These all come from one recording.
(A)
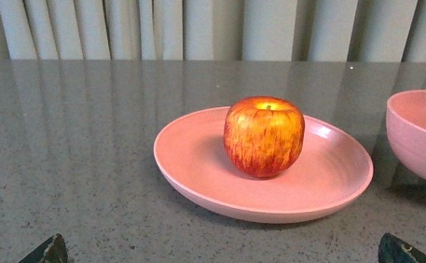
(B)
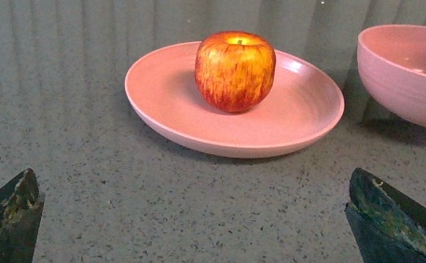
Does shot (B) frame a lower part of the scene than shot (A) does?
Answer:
Yes.
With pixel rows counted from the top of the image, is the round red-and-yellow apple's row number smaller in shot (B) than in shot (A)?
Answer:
Yes.
